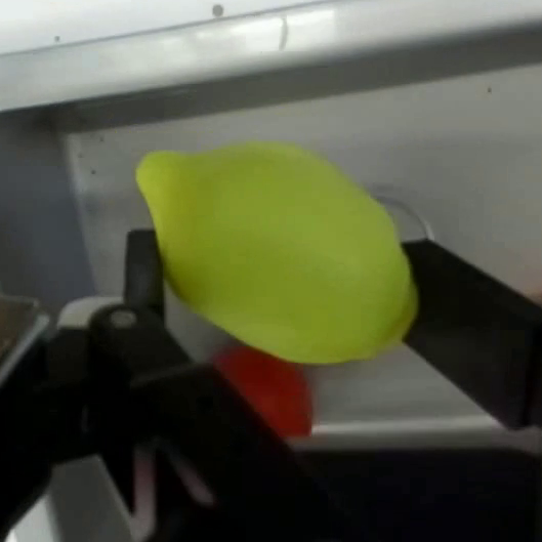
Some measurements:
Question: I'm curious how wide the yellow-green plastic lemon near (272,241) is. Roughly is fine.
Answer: 5 centimetres

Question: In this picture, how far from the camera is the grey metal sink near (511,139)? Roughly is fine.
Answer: 25 centimetres

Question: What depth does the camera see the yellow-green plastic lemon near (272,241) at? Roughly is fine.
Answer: 14 centimetres

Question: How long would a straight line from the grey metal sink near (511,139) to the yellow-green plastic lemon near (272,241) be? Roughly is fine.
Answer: 14 centimetres

